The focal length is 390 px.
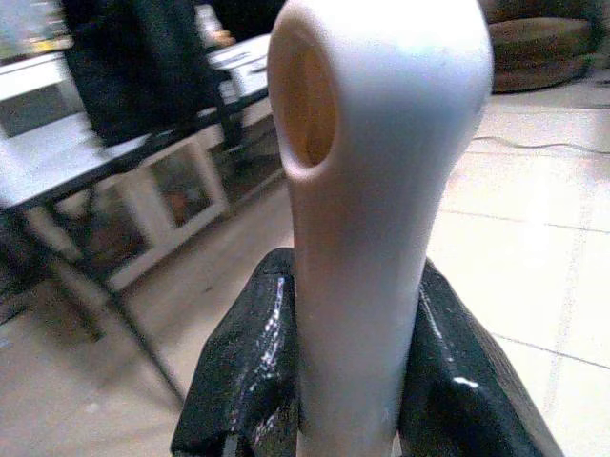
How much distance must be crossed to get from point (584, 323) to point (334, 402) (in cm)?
107.9

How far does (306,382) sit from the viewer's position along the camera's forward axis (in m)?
0.071

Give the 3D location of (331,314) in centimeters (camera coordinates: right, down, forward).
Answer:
(0.4, 1.3, 6.1)

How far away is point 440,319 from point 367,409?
0.022 m

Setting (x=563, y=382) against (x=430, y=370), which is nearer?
(x=430, y=370)

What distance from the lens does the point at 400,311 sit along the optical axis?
6.0 centimetres

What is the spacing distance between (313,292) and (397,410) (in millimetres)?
32

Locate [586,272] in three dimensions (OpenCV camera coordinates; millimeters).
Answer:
(731, 114, 1007)

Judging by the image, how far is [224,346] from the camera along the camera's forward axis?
61mm

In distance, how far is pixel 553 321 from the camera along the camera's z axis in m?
0.928

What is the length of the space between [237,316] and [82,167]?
739 mm

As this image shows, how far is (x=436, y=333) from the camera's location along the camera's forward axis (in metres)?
0.062

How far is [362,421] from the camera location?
0.233ft

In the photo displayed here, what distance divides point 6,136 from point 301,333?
126.3 cm

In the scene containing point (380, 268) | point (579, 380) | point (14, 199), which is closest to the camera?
point (380, 268)

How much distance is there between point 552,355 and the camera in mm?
872

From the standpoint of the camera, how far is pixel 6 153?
35.42 inches

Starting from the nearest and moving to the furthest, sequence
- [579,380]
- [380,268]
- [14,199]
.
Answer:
[380,268] < [14,199] < [579,380]

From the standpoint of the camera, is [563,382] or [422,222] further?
[563,382]

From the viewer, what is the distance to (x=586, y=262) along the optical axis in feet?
3.379

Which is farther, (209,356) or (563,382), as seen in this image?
(563,382)

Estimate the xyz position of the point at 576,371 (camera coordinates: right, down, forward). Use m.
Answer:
(0.583, 0.310, 0.836)
